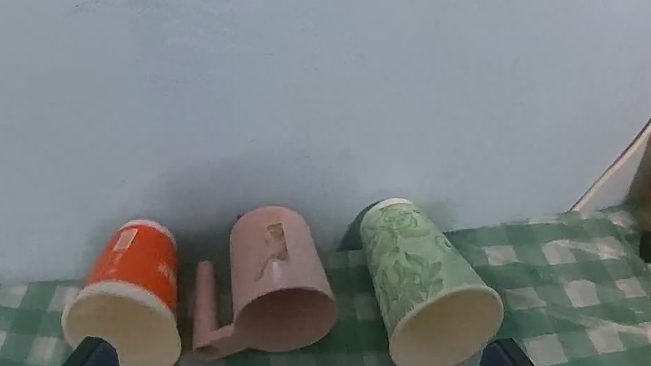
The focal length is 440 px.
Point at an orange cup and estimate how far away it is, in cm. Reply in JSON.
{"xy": [128, 299], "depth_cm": 27.1}
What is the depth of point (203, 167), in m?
0.344
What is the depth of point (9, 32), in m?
0.245
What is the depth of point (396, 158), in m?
0.365
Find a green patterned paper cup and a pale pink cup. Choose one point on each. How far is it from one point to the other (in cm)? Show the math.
Green patterned paper cup: pixel (404, 254), depth ≈ 31.2 cm
Pale pink cup: pixel (285, 309), depth ≈ 32.3 cm
Difference in the image plane ≈ 9.6 cm
Depth difference = 32.3 - 31.2 = 1.1 cm
Total distance = √(difference in the image plane² + depth difference²) = √(9.6² + 1.1²) = 9.7 cm
